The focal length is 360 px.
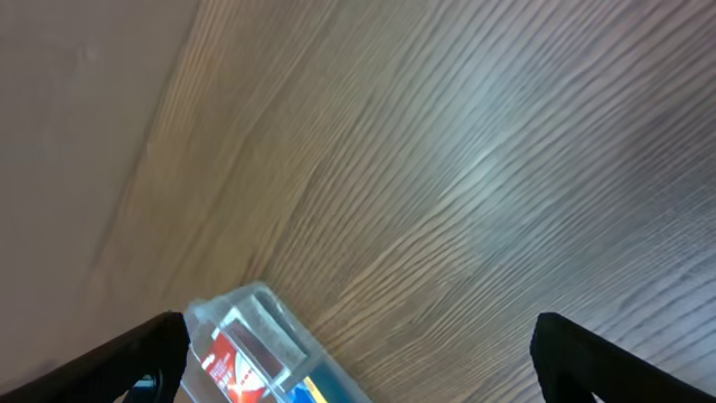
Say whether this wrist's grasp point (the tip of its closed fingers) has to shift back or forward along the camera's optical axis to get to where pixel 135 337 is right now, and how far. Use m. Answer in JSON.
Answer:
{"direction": "back", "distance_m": 0.019}

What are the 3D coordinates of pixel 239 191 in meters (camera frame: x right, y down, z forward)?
(-0.150, -0.011, 0.474)

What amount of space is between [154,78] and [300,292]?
348mm

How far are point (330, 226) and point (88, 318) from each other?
0.654 meters

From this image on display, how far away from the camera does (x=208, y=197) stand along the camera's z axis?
1.654ft

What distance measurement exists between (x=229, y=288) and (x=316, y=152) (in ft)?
0.825

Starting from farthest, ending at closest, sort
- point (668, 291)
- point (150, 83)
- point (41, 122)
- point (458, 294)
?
point (150, 83) → point (41, 122) → point (458, 294) → point (668, 291)

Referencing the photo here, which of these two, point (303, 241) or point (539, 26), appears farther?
point (303, 241)

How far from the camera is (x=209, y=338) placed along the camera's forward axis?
44.8cm

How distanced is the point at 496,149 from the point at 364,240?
0.165 m

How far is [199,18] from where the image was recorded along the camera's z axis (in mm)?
452

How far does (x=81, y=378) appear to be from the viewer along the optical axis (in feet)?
0.200

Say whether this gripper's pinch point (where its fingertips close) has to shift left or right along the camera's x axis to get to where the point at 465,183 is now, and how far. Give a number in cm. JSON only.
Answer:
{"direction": "right", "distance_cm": 10.3}

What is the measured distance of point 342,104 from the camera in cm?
38.1

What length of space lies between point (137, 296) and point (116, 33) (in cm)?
44.3

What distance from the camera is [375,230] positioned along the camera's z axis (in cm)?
39.1

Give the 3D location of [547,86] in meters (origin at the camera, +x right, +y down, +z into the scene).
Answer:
(0.156, -0.092, 0.292)

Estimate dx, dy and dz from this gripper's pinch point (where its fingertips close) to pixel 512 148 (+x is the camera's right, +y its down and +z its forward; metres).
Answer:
(0.137, -0.079, 0.217)

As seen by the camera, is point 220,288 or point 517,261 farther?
point 220,288

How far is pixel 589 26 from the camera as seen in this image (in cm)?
27.1

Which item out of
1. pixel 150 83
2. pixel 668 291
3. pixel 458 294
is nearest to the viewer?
pixel 668 291

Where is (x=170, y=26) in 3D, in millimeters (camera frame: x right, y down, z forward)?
(-229, -216, 448)

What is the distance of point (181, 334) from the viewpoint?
9.4cm

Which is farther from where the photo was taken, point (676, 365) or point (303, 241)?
point (303, 241)

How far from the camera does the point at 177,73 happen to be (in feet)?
1.600

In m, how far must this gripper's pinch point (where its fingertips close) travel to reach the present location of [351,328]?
0.356

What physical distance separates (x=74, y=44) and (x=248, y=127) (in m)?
0.203
